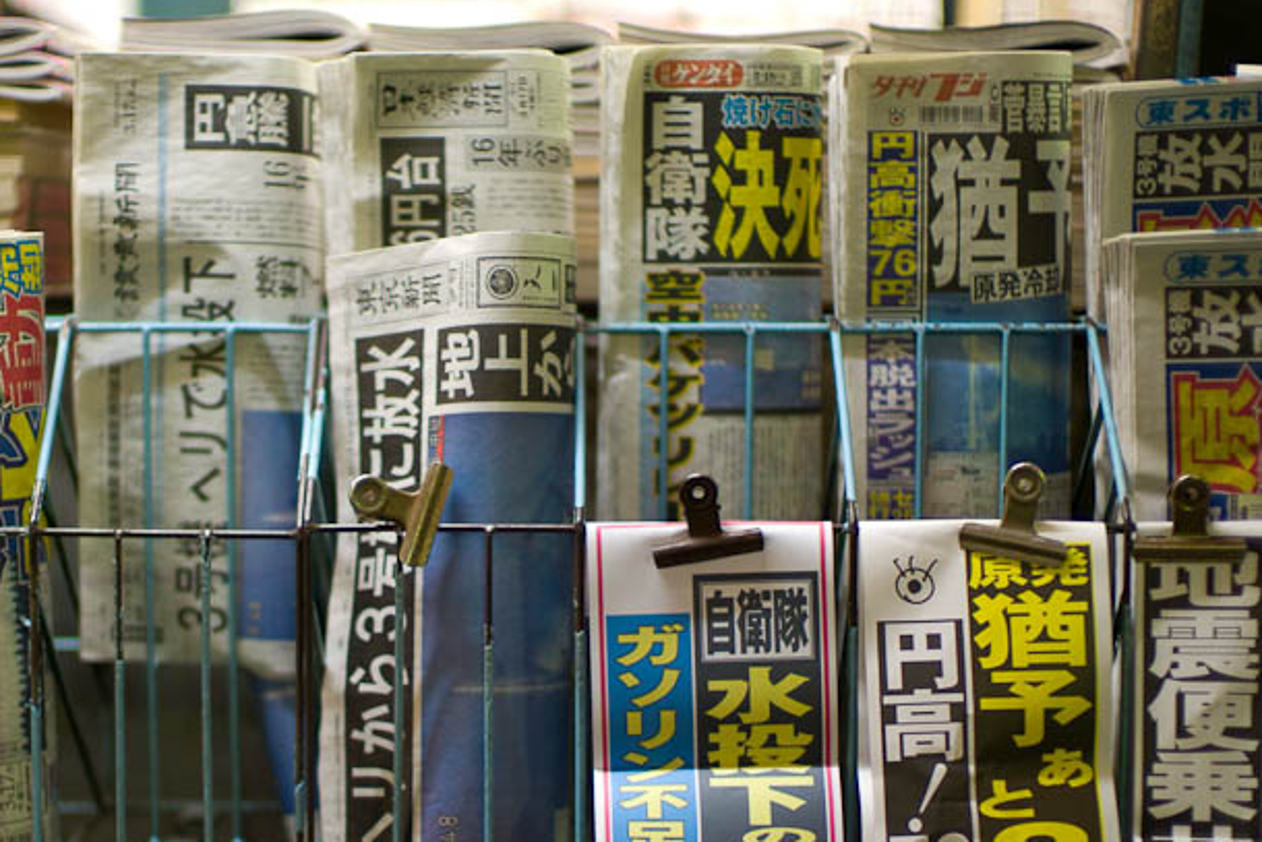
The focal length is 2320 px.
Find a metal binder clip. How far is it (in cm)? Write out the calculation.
Location: (1188, 528)
Edges: (1188, 474), (1190, 559)
Apparent size = sqrt((1190 - 1188)**2 + (559 - 474)**2) = 85 px
Real size ~ 3.3 cm
Distance from the camera = focal length * real size / apparent size = 2320 * 3.3 / 85 = 90.1 cm
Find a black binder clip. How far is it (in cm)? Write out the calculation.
Location: (704, 528)
Edges: (652, 559), (723, 518)
Apparent size = sqrt((723 - 652)**2 + (559 - 518)**2) = 82 px
Real size ~ 3.3 cm
Distance from the camera = focal length * real size / apparent size = 2320 * 3.3 / 82 = 93.4 cm
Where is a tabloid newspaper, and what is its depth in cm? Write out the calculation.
Location: (207, 389)
Edges: (189, 656), (195, 61)
Apparent size = sqrt((195 - 189)**2 + (656 - 61)**2) = 595 px
Real size ~ 26.7 cm
Distance from the camera = focal length * real size / apparent size = 2320 * 26.7 / 595 = 104.1 cm
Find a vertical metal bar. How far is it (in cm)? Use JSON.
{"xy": [485, 725], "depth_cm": 96.1}
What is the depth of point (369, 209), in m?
1.01
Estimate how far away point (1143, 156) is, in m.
0.98
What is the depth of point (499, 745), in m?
0.97
